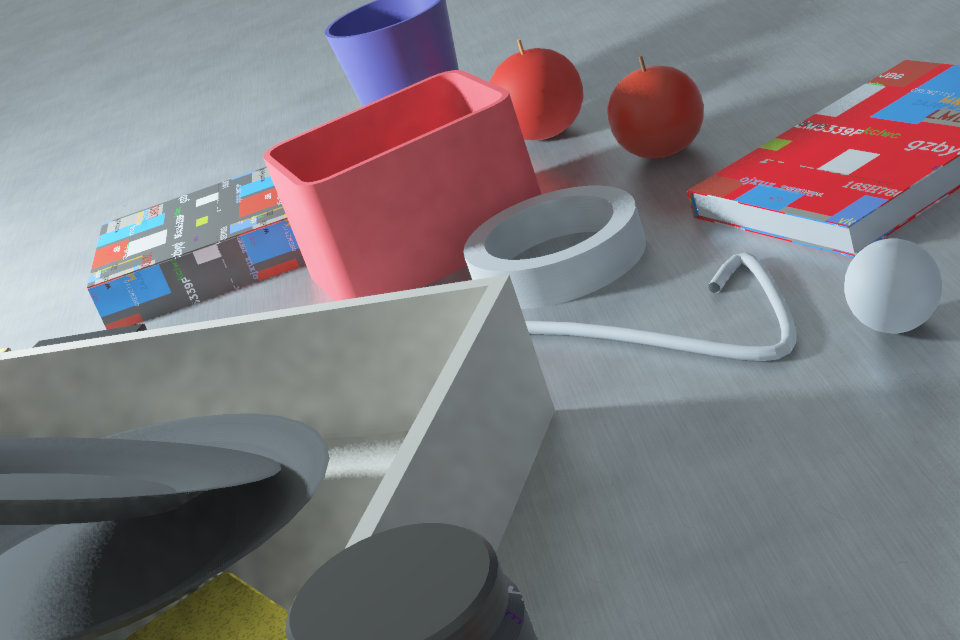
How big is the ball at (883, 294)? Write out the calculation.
Physical size ≈ 4.2 cm
Opposite edges: (859, 319), (926, 252)
Size in pixels = √((926 - 859)² + (319 - 252)²) = 95 px
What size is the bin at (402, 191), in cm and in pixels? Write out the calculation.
Physical size ≈ 15.2 cm
Opposite edges: (296, 238), (523, 139)
Size in pixels = √((523 - 296)² + (238 - 139)²) = 248 px
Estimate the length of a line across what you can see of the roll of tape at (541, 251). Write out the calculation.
Physical size ≈ 9.8 cm
Opposite edges: (471, 275), (639, 219)
Size in pixels = √((639 - 471)² + (275 - 219)²) = 177 px
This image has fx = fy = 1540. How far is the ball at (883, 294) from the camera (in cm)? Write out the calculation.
Depth = focal length · physical size / size in pixels = 1540 · 4.2 / 95 = 68.1 cm
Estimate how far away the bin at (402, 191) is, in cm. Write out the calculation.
Depth = focal length · physical size / size in pixels = 1540 · 15.2 / 248 = 94.4 cm
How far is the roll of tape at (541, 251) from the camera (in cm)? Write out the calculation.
Depth = focal length · physical size / size in pixels = 1540 · 9.8 / 177 = 85.3 cm
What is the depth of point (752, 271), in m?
0.794
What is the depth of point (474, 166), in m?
0.902
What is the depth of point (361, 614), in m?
0.462
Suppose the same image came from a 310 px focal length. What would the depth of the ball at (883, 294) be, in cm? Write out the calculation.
Depth = focal length · physical size / size in pixels = 310 · 4.2 / 95 = 13.7 cm
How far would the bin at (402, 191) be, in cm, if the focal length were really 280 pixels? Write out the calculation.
Depth = focal length · physical size / size in pixels = 280 · 15.2 / 248 = 17.2 cm
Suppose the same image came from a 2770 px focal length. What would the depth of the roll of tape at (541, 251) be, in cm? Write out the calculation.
Depth = focal length · physical size / size in pixels = 2770 · 9.8 / 177 = 153.4 cm
